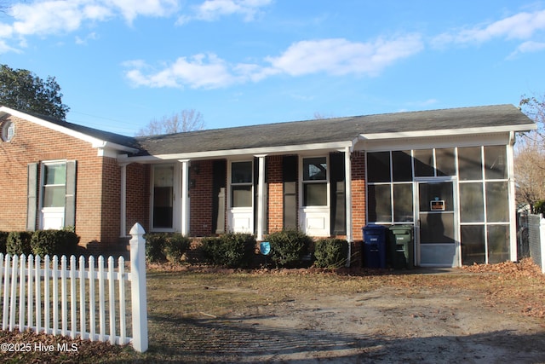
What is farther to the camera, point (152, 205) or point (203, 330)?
point (152, 205)

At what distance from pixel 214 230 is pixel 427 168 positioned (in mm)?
6170

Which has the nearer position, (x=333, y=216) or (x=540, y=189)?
(x=333, y=216)

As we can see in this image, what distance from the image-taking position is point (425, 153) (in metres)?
10.8

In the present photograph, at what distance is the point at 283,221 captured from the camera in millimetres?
11969

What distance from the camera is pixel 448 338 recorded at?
16.1 feet

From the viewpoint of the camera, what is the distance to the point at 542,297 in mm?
6883

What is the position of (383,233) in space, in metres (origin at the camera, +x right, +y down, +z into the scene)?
(2.61, 1.20, 10.20)

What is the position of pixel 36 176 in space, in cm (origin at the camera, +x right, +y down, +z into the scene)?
(-700, -18, 1287)

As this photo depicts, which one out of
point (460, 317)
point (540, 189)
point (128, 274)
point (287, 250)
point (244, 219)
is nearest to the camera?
point (128, 274)

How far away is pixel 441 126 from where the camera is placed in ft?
34.1

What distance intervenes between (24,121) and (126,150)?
3503 millimetres

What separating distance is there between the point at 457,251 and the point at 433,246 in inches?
22.4

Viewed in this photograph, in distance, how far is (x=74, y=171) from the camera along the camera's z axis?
12.3 m

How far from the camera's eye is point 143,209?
13.5m

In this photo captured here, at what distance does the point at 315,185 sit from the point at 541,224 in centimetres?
533

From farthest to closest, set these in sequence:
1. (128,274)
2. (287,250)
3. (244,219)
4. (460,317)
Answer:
(244,219)
(287,250)
(460,317)
(128,274)

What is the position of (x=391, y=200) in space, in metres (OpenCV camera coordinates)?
(3.01, 0.48, 11.02)

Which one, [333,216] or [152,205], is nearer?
[333,216]

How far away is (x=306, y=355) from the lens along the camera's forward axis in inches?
174

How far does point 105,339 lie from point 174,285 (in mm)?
3632

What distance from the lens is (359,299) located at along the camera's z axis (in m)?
6.98

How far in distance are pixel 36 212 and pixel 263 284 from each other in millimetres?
8125
